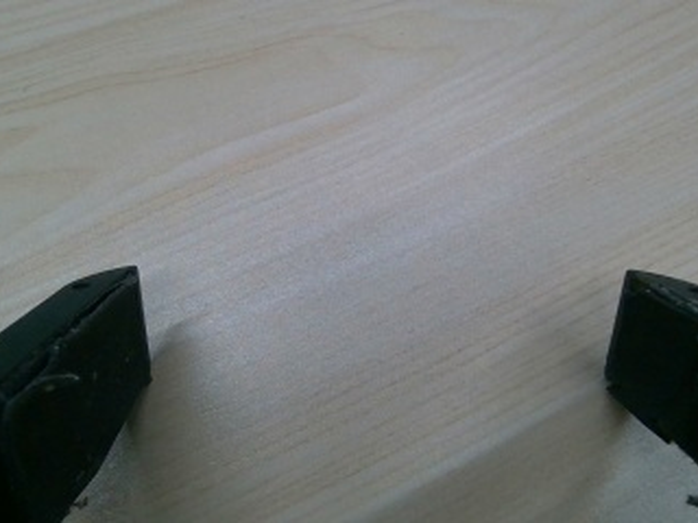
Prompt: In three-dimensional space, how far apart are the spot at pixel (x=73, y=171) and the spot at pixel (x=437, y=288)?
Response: 95 mm

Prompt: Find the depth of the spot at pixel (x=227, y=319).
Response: 102 mm

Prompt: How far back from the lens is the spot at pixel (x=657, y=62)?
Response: 138 mm

